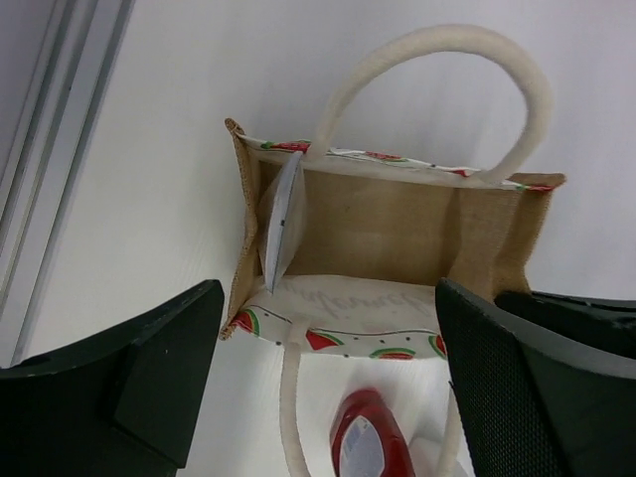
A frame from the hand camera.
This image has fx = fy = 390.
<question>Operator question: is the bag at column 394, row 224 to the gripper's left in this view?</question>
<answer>no</answer>
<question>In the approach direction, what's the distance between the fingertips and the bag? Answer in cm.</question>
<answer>18.3cm</answer>
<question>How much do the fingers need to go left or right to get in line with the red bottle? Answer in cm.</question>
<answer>right by 3.8cm</answer>
